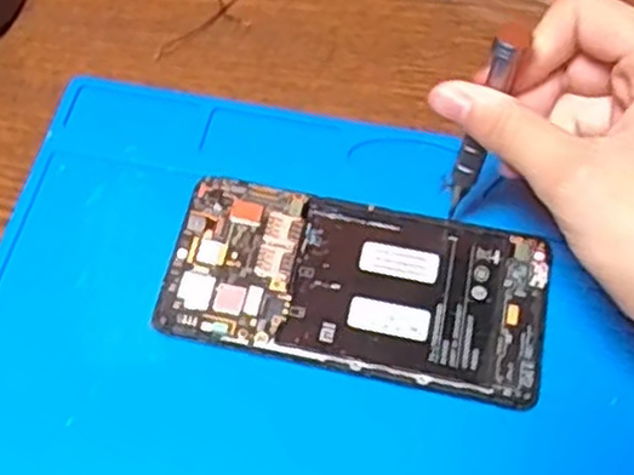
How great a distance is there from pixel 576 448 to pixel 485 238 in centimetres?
8.9

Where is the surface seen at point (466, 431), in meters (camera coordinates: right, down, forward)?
(0.055, 0.071, 0.314)

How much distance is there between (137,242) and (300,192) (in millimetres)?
72

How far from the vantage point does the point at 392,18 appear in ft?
1.360

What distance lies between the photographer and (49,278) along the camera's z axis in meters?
0.346

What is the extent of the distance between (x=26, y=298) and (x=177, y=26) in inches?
6.07

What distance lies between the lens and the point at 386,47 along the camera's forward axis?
0.406 meters

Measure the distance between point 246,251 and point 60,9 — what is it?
0.569ft

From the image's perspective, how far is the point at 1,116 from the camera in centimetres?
38.8

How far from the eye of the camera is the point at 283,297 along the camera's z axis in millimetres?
334

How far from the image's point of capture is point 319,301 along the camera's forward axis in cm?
33.5

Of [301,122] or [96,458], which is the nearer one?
[96,458]

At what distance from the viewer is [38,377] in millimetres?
326

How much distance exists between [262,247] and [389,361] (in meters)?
0.069

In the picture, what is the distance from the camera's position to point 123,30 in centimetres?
41.2

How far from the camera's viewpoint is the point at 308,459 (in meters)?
0.312

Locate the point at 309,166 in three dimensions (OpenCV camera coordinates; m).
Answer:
(-0.003, -0.031, 0.371)

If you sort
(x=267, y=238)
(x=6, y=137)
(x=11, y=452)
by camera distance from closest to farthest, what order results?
(x=11, y=452) < (x=267, y=238) < (x=6, y=137)

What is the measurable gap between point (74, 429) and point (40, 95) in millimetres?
163

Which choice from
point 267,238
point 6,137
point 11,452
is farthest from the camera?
point 6,137

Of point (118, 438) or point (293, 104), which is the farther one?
point (293, 104)

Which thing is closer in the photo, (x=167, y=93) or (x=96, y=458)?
(x=96, y=458)

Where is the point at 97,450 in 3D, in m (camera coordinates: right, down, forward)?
(-0.082, 0.080, 0.316)
